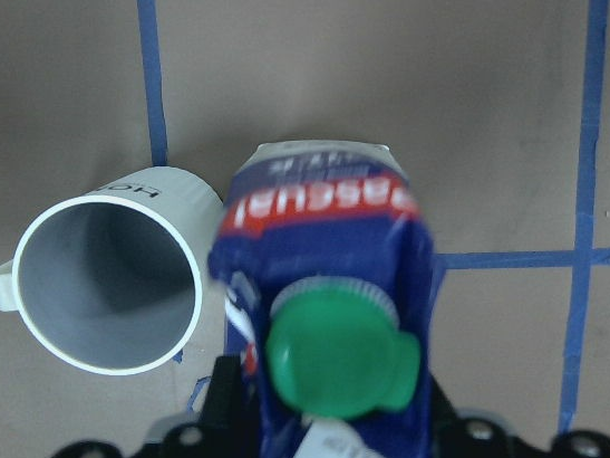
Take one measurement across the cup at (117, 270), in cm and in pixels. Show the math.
Actual span ≈ 11.7 cm
Edges: (51, 351), (196, 176)
Span in pixels = √((196 − 51)² + (351 − 176)²) = 227 px
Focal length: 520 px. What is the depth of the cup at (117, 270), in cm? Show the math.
Depth = focal length × actual span / span in pixels = 520 × 11.7 / 227 = 26.8 cm
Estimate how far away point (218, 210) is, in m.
0.29
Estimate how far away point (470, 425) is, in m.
0.11
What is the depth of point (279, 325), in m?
0.12
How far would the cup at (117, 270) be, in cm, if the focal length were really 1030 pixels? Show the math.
Depth = focal length × actual span / span in pixels = 1030 × 11.7 / 227 = 53.1 cm
